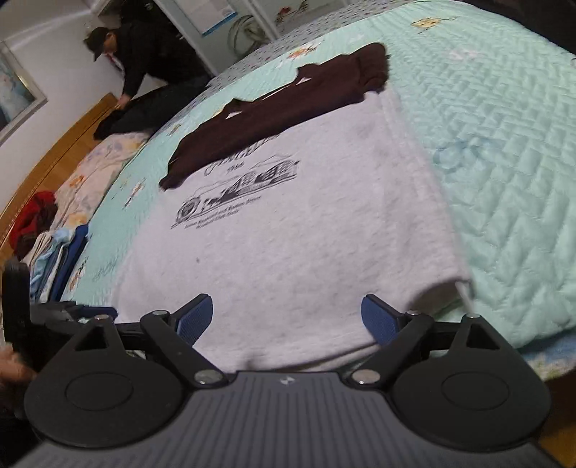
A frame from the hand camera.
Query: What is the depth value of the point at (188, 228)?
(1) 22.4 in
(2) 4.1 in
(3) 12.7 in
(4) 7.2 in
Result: 3
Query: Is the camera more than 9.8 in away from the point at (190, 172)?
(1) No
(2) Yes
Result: 2
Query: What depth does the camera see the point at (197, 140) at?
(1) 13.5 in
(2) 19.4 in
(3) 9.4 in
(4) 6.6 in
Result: 2
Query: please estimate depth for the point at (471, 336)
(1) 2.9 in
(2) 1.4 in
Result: 1
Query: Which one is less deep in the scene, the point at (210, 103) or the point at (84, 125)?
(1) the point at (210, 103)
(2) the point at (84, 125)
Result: 1
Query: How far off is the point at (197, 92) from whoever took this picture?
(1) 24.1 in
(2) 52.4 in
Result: 2
